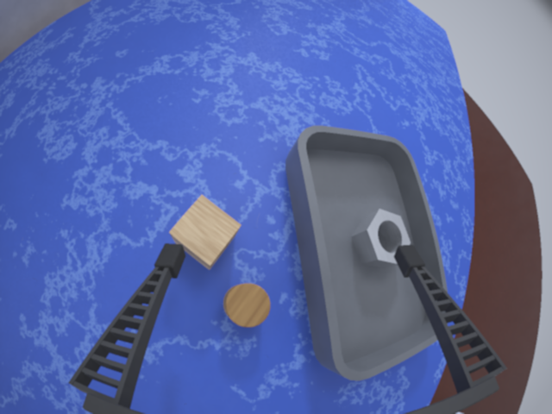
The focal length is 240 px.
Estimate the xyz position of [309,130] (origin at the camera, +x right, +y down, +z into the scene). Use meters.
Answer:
(0.024, -0.055, 0.168)

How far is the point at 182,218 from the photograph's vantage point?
0.398 ft

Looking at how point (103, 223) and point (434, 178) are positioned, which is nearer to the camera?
point (103, 223)

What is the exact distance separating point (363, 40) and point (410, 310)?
1.302 feet

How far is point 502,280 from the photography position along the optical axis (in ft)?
5.334

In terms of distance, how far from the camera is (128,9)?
0.208 m

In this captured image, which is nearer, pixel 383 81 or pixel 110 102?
pixel 110 102

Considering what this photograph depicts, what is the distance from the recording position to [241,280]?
0.146 meters

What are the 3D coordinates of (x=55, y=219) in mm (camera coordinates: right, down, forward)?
(-154, 9, 119)

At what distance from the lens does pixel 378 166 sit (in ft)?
0.690

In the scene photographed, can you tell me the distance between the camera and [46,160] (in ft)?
0.416

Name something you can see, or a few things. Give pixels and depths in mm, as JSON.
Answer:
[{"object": "tray", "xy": [360, 290], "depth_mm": 163}, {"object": "cube", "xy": [204, 231], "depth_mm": 123}, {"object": "nut", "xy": [370, 241], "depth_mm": 156}, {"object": "cylinder", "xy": [247, 304], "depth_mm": 123}]

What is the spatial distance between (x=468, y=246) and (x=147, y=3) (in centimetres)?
53.7

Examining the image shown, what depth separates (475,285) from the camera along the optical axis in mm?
1458

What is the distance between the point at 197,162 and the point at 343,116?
0.150 meters

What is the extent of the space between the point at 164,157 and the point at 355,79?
0.239 meters

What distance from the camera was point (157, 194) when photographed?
0.148 m

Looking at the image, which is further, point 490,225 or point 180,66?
point 490,225
